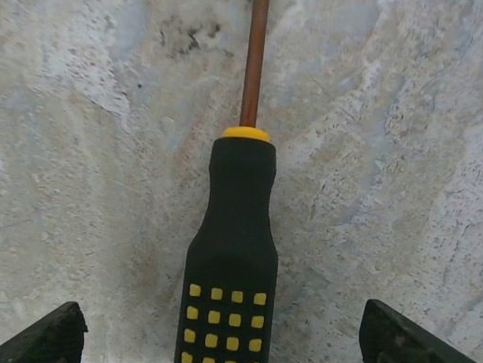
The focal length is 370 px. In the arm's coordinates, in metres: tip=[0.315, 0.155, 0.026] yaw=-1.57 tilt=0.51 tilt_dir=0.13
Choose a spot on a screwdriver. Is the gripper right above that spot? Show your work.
Screwdriver: at (230, 272)
Going straight down, the gripper lands at: (222, 321)
Gap right in the picture ≈ 0.003 m
Gap up in the picture ≈ 0.014 m
Picture right, in the arm's axes = (cos(yaw), sin(yaw)) = (cos(-1.57), sin(-1.57)) = (0.001, -1.000)
Picture up, in the arm's axes = (-sin(yaw), cos(yaw)) = (1.000, 0.001)
Move = gap right × picture right + gap up × picture up = 0.003 × (0.001, -1.000) + 0.014 × (1.000, 0.001) = (0.014, -0.003) m
Target = tip + move = (0.315, 0.155) + (0.014, -0.003) = (0.329, 0.152) m
Length of the move = √(0.014² + (-0.003)²) = 0.014 m
Lined up (within 0.02 m)? 0.014 < 0.02, so yes
